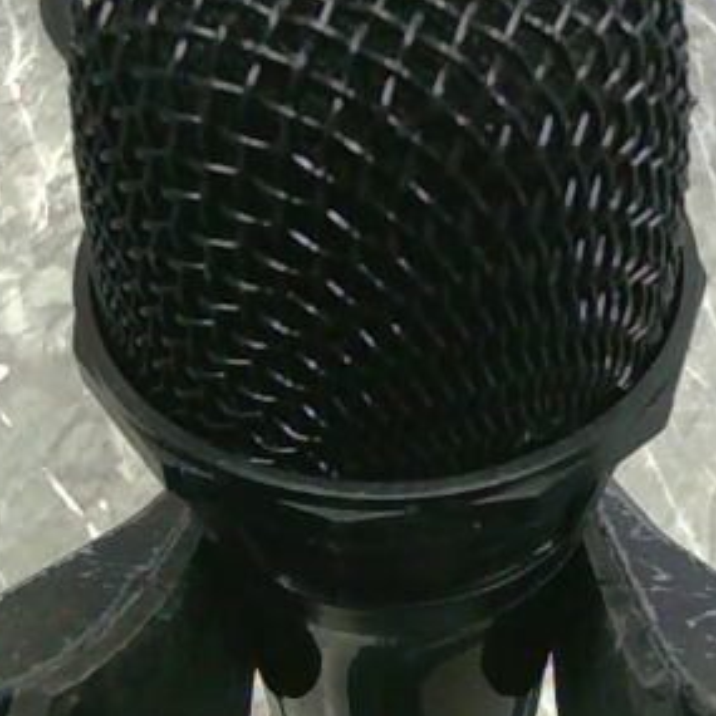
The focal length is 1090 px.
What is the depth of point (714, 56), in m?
0.735
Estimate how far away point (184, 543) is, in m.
0.103
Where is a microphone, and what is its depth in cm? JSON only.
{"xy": [388, 275], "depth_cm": 6.8}
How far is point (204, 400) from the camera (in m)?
0.077
